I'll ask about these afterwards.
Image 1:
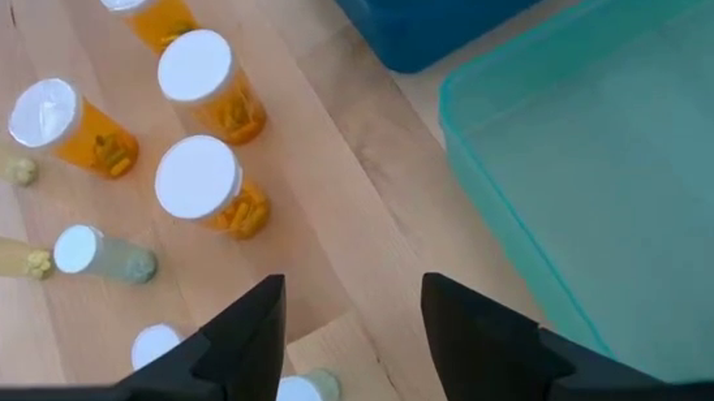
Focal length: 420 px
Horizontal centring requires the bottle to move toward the right.
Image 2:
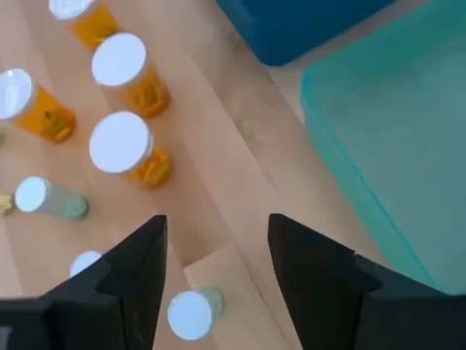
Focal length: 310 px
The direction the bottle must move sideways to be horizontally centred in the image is right.
